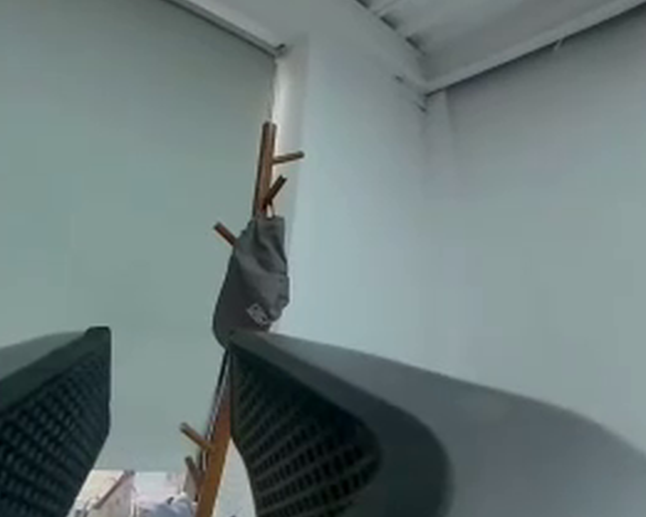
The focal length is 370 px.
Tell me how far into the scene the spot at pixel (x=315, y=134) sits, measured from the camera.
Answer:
Its depth is about 1.684 m.
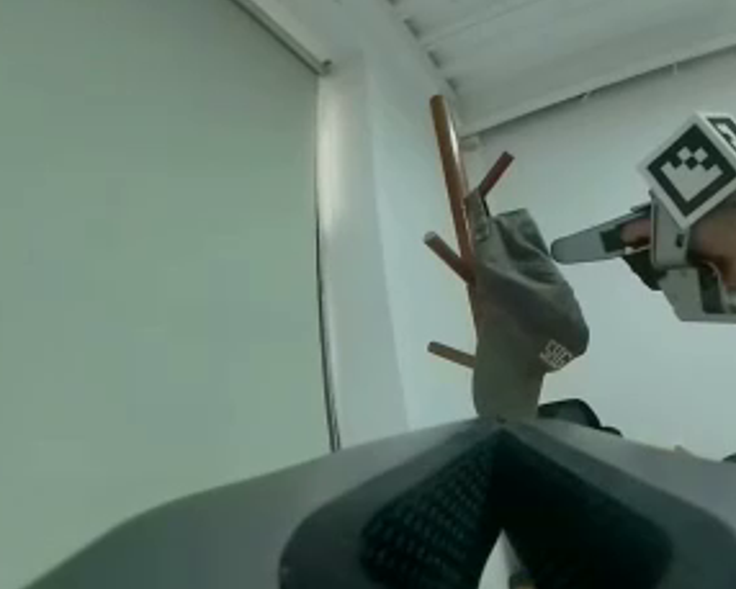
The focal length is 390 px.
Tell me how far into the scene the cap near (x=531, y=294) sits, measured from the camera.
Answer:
Its depth is about 0.390 m.
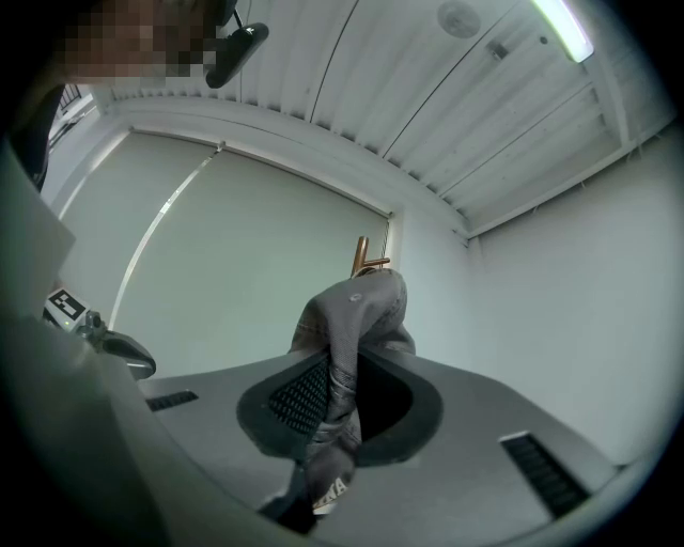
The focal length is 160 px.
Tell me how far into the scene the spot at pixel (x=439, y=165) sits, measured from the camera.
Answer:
Its depth is about 1.280 m.
